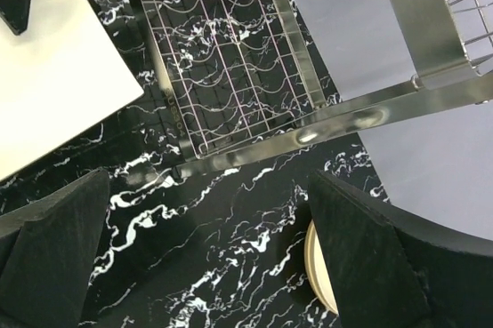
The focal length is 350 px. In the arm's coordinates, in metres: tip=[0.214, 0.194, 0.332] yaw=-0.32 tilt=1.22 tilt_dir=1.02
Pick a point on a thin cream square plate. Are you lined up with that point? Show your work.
Thin cream square plate: at (9, 95)
Where the gripper would land if lowered straight down: (67, 215)
Offset right in the picture ≈ -0.079 m
Offset up in the picture ≈ 0.124 m
Picture right, in the arm's axes = (cos(yaw), sin(yaw)) = (cos(-0.32), sin(-0.32)) = (0.949, -0.315)
Picture up, in the arm's axes = (-sin(yaw), cos(yaw)) = (0.315, 0.949)
Move = offset right · picture right + offset up · picture up = -0.079 · (0.949, -0.315) + 0.124 · (0.315, 0.949) = (-0.036, 0.143) m
Target = tip + move = (0.214, 0.194) + (-0.036, 0.143) = (0.178, 0.337) m
Distance to move = √((-0.036)² + 0.143²) = 0.147 m
Lined up (within 0.02 m)? 0.147 ≥ 0.02, so no
